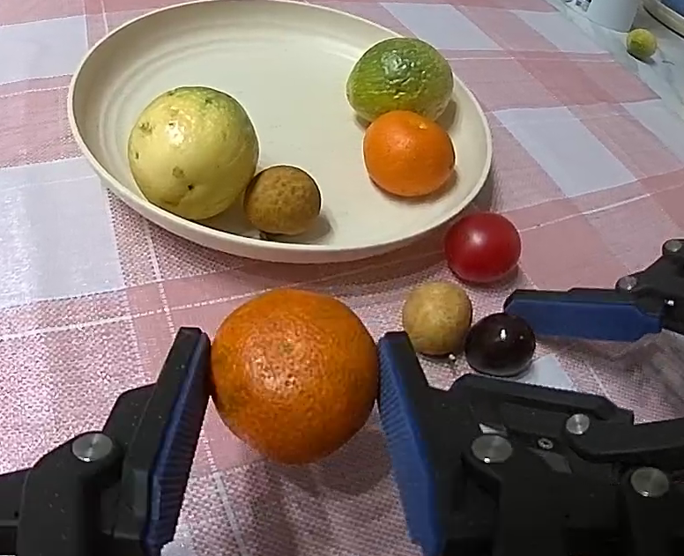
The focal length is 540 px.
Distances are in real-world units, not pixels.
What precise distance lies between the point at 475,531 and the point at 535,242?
0.238m

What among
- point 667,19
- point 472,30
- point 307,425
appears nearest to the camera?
point 307,425

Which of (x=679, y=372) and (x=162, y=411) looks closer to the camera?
(x=162, y=411)

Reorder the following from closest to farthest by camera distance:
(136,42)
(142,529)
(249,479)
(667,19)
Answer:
1. (142,529)
2. (249,479)
3. (136,42)
4. (667,19)

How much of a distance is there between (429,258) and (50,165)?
0.199m

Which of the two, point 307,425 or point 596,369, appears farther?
point 596,369

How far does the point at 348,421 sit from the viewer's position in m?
0.133

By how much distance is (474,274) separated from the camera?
0.245 m

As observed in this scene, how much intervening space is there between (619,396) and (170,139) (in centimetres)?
23.0

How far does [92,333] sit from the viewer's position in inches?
7.80

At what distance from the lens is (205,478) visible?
0.575 feet

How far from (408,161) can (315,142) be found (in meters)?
0.061

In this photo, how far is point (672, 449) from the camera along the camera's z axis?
0.380ft

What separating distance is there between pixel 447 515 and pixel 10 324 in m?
0.188

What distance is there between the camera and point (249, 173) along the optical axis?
8.78 inches

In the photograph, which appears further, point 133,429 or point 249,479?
point 249,479

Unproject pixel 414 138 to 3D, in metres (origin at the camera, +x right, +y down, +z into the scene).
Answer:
(0.036, -0.068, 0.260)

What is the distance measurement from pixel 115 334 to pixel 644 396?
24.1 centimetres

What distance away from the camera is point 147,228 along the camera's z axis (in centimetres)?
23.7

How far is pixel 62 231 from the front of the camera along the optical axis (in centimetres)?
22.3

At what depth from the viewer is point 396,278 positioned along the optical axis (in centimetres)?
25.1

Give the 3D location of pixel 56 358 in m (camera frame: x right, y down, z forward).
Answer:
(-0.108, 0.034, 0.187)

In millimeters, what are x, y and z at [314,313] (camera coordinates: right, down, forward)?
(-7, 9, 138)
